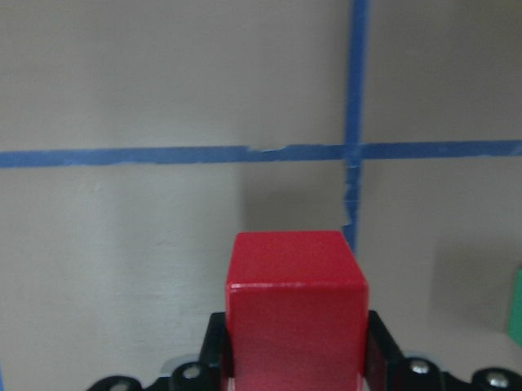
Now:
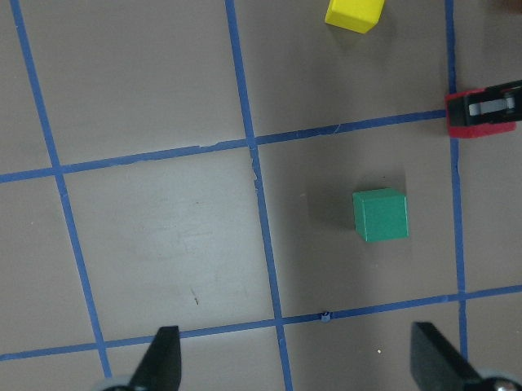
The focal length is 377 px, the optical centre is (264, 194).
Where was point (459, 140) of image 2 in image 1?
out of view
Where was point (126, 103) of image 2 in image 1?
out of view
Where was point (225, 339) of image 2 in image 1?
out of view
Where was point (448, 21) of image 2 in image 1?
out of view
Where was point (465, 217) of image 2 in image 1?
out of view
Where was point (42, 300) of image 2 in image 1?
out of view
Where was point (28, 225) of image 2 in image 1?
out of view
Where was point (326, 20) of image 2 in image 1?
out of view
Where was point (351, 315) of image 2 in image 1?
out of view
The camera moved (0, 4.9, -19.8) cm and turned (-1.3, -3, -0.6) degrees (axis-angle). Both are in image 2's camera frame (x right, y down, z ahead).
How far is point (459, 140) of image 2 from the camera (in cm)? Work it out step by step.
Same point in image 1: out of view, so can't triangulate
Depth: about 45.3 cm
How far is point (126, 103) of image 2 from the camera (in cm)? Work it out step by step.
Same point in image 1: out of view, so can't triangulate
Depth: about 44.7 cm
